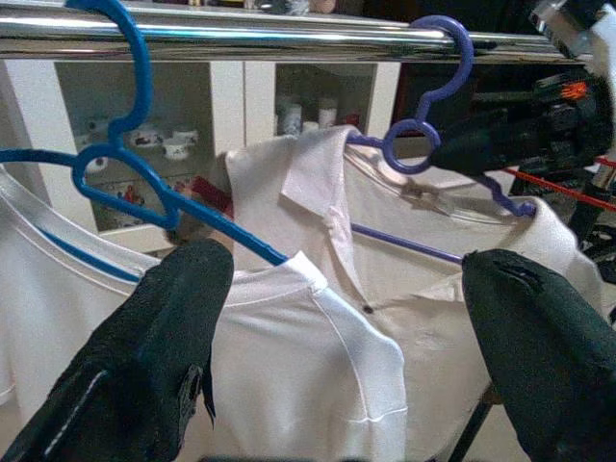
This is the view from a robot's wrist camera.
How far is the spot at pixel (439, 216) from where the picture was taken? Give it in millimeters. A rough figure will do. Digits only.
336
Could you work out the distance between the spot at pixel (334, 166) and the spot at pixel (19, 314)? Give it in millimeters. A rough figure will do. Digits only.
288
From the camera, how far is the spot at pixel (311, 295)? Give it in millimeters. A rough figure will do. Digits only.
220
